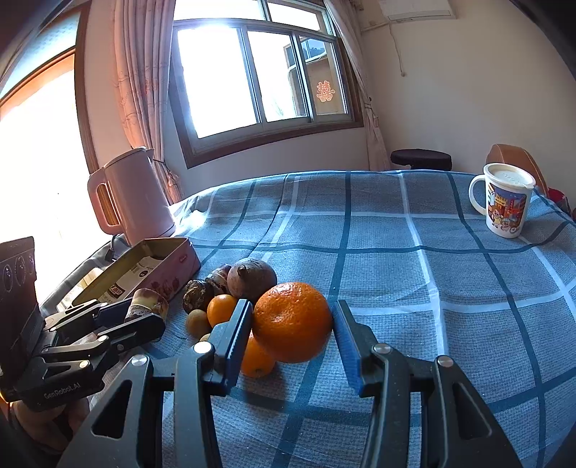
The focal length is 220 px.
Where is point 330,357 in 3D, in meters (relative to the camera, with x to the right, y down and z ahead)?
(0.032, 0.087, 0.159)

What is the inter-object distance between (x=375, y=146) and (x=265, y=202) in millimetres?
2098

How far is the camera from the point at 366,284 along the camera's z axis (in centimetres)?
22.3

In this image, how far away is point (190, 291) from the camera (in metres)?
0.216

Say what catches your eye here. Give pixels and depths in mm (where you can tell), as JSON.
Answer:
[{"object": "blue checked tablecloth", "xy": [414, 288], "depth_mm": 195}, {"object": "white printed mug", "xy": [506, 198]}, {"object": "pink kettle", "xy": [135, 194], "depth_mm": 395}]

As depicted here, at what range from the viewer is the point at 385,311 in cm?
18.4

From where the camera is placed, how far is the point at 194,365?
0.065 m

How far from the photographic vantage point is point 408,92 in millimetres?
1633

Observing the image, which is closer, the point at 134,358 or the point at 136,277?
the point at 134,358

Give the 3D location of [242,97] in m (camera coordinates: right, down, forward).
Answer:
(-0.334, -1.032, 1.239)

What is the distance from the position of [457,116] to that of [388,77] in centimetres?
84.4

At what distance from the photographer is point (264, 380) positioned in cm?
14.9

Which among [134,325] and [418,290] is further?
[418,290]

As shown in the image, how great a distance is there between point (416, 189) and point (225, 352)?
15.27 inches

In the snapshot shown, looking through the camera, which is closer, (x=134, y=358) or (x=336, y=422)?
(x=134, y=358)

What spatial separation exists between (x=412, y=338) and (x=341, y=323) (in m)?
0.099

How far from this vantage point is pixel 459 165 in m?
1.654

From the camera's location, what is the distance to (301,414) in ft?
0.390
